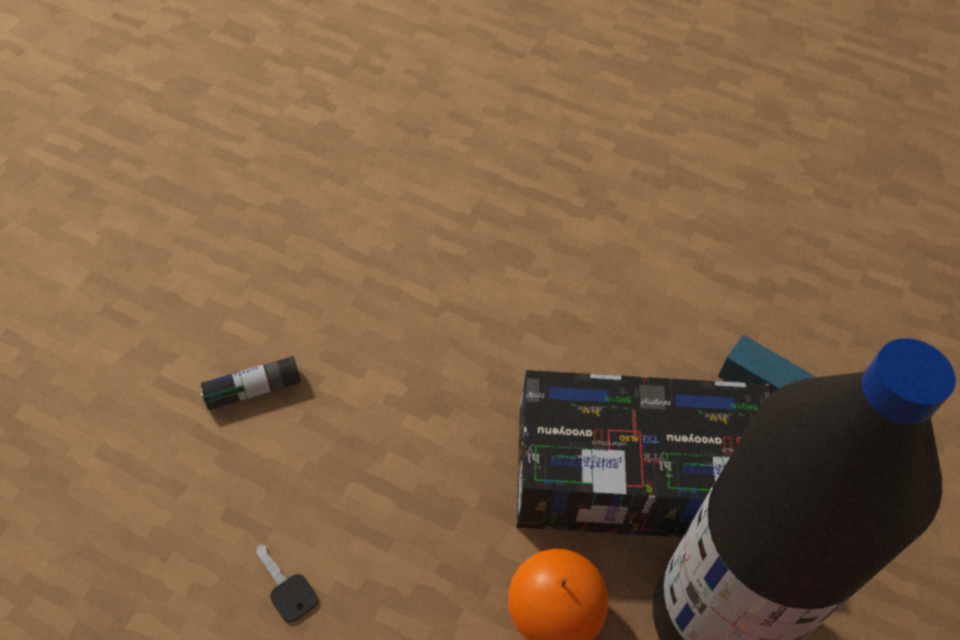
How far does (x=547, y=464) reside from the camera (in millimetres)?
606

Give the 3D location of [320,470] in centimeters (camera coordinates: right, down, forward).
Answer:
(-11.3, 10.7, 66.8)

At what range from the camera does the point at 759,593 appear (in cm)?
46.9

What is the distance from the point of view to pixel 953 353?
2.443 ft

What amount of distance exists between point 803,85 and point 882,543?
2.054ft

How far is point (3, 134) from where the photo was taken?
33.14 inches

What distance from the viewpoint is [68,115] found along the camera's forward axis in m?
0.858

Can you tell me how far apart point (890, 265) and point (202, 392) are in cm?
56.7

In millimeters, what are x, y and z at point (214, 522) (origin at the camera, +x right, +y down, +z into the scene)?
(-182, 139, 644)

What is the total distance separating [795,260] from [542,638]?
40.2cm

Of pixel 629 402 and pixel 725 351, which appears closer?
pixel 629 402

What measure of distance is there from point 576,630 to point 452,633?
0.291ft

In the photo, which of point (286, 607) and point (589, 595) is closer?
point (589, 595)

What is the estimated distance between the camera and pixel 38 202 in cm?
79.9

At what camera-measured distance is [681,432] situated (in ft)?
2.042

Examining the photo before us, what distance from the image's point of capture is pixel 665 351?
73.6cm

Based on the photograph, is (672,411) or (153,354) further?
(153,354)
